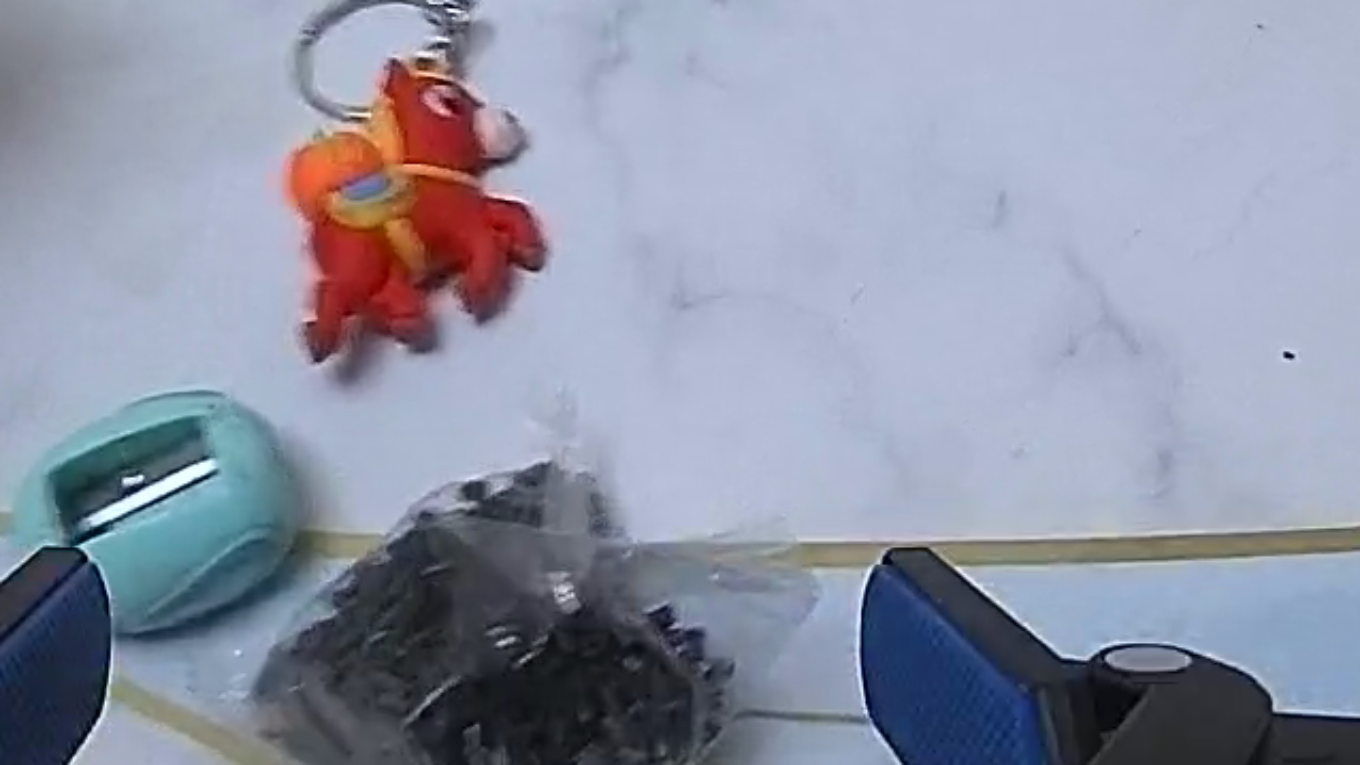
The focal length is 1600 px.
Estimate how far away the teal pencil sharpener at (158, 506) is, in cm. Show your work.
Real span: about 3.1 cm
Endpoints: (106, 418), (221, 613)
Span in pixels = sqrt((221 - 106)^2 + (613 - 418)^2) = 226 px
Distance from the camera = focal length * real span / span in pixels = 1600 * 3.1 / 226 = 21.9 cm
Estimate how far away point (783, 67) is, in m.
0.263
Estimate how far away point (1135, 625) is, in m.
0.193
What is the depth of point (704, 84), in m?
0.264
